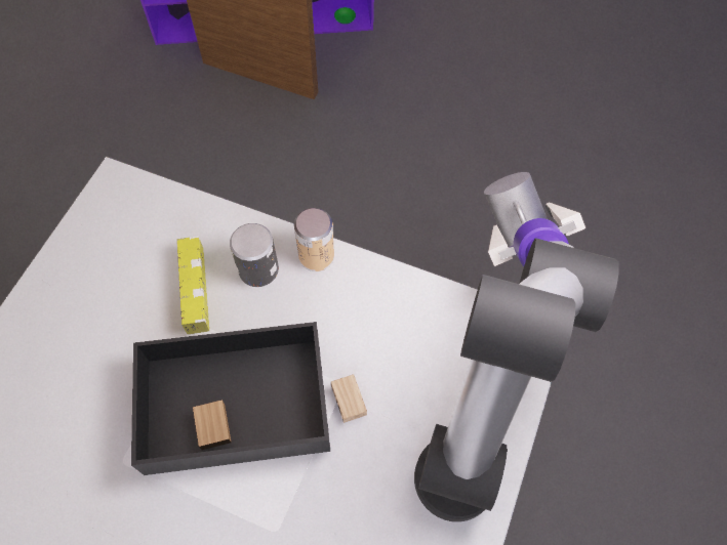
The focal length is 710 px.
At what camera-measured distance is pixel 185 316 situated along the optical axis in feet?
4.001

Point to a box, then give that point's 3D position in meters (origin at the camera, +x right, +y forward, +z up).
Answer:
[193, 285], at (-0.297, 1.247, -0.022)

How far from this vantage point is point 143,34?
2.718 metres

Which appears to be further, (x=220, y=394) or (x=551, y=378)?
(x=220, y=394)

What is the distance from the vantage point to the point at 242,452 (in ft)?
3.584

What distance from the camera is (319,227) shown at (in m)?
1.215

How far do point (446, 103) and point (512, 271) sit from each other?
706mm

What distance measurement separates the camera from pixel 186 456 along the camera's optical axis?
108.3cm

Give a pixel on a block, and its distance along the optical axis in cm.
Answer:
(349,399), 117.7 cm

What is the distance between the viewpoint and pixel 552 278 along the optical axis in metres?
0.868

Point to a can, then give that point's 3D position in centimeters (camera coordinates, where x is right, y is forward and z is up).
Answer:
(315, 239), at (-8.2, 120.7, 5.6)

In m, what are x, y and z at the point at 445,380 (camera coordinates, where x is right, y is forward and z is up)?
(0.141, 1.219, -0.186)

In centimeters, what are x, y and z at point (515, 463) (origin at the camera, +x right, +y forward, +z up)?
(24.7, 115.5, -31.1)

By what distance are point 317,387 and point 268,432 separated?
0.361ft

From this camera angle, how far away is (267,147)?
248.0 centimetres

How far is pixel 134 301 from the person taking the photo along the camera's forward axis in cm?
128.3

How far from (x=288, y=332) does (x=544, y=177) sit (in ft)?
4.940

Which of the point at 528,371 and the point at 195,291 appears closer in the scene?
the point at 528,371

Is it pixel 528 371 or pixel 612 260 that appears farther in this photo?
pixel 612 260

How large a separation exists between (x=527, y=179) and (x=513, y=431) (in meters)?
0.429
